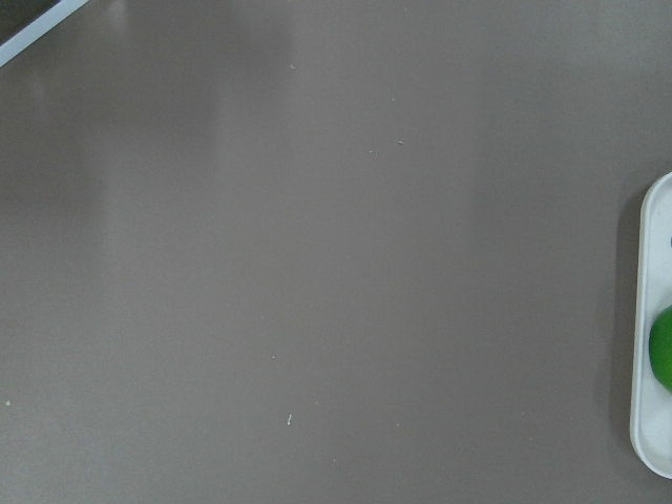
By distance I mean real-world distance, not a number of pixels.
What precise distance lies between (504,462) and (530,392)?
52 millimetres

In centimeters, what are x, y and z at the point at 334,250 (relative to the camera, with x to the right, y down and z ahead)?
(-0.1, -0.3, 33.7)

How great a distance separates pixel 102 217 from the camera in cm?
33.3

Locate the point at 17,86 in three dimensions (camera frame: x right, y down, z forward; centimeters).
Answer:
(-21.7, -11.4, 33.0)

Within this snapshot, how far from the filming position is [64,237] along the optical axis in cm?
33.2

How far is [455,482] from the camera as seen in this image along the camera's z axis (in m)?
0.340

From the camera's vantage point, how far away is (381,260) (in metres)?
0.338

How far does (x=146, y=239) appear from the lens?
0.334 metres

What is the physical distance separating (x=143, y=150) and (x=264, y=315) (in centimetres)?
14.0

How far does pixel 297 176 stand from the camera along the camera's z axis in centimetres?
33.7

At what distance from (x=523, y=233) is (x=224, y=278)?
210mm

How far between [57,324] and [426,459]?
270 mm

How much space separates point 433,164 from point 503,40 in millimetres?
100

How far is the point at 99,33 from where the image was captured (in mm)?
332

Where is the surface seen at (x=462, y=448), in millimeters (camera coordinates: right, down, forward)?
(88, 135, 340)

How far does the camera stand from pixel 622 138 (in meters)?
0.343

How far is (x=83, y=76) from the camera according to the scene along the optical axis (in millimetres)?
332

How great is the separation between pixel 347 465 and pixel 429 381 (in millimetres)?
82
